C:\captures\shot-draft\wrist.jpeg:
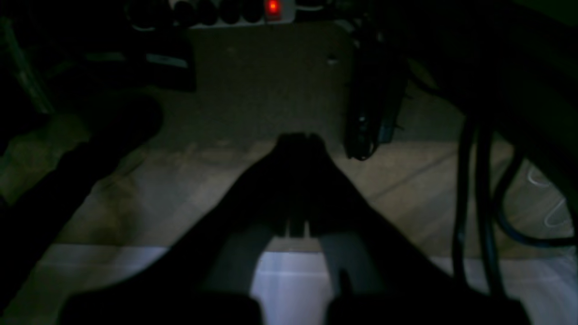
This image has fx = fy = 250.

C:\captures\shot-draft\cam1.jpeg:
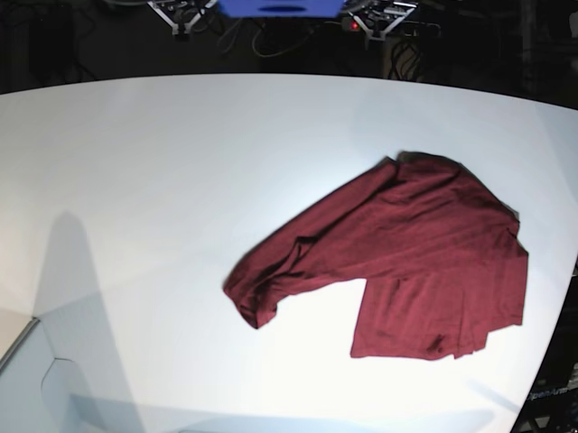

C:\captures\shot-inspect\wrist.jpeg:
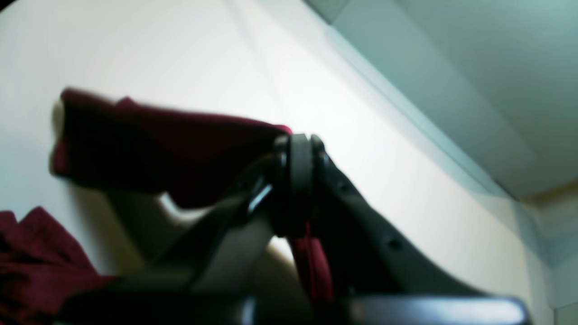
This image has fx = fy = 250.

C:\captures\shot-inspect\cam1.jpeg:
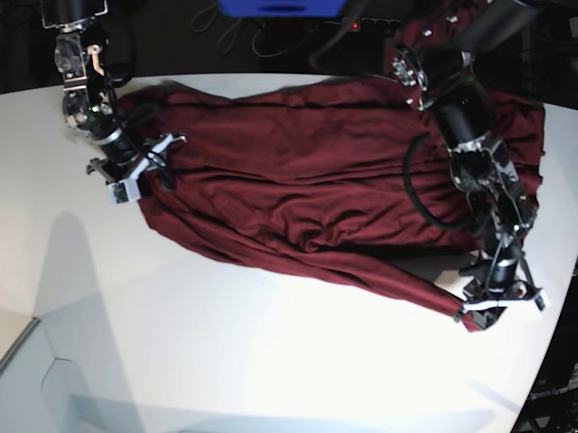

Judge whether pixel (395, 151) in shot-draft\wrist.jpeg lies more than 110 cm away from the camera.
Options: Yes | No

No

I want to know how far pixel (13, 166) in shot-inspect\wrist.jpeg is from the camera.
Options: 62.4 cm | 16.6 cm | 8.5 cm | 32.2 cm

16.6 cm

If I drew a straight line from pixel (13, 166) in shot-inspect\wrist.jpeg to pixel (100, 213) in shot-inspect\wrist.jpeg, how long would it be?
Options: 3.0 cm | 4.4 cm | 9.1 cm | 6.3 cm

6.3 cm

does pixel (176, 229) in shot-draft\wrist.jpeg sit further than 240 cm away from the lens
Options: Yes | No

No

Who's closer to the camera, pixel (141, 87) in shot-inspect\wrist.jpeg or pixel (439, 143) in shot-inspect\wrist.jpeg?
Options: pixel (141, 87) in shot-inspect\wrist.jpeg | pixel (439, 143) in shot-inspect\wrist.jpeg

pixel (141, 87) in shot-inspect\wrist.jpeg

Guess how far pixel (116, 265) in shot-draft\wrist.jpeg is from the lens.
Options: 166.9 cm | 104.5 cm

104.5 cm

